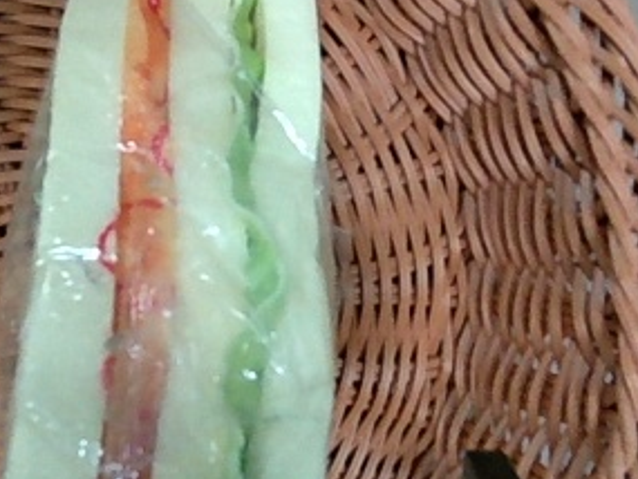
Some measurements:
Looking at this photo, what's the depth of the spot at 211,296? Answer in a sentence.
The range from the camera to the spot at 211,296 is 13.0 centimeters.
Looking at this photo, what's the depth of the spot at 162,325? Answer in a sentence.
The range from the camera to the spot at 162,325 is 12.6 centimeters.
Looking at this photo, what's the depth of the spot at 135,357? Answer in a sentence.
The range from the camera to the spot at 135,357 is 12.3 centimeters.
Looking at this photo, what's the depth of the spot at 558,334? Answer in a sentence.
The range from the camera to the spot at 558,334 is 19.4 centimeters.
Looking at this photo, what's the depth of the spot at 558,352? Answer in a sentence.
The range from the camera to the spot at 558,352 is 19.5 centimeters.
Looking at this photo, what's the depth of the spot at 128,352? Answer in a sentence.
The range from the camera to the spot at 128,352 is 12.4 centimeters.
